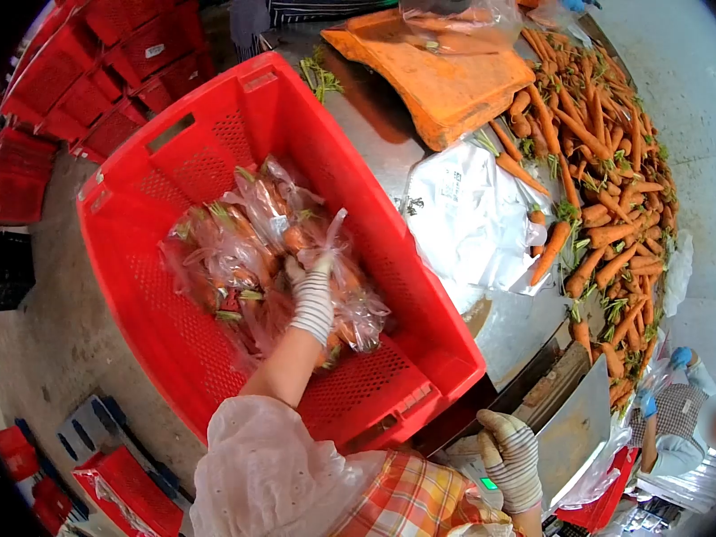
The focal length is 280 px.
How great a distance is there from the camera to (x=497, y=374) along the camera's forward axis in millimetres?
419

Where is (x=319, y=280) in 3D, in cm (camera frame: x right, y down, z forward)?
(-5.6, 1.8, 40.5)

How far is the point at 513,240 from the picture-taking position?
16.06 inches

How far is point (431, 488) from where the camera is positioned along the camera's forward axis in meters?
0.192

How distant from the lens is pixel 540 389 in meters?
0.362

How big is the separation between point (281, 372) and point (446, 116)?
1.282 ft

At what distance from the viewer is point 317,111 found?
1.103 ft

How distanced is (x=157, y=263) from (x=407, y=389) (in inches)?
20.23

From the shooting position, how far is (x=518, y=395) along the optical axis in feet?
1.421

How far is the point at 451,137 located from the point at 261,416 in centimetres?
42.7

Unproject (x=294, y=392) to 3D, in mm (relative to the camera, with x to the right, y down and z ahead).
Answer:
(-87, 164, 332)

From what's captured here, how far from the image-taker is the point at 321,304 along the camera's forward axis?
0.397 m

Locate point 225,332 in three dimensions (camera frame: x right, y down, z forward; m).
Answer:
(-0.308, 0.148, 0.573)

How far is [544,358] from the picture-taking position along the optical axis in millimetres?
445

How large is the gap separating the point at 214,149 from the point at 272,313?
1.177ft

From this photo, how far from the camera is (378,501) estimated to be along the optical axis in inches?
6.28
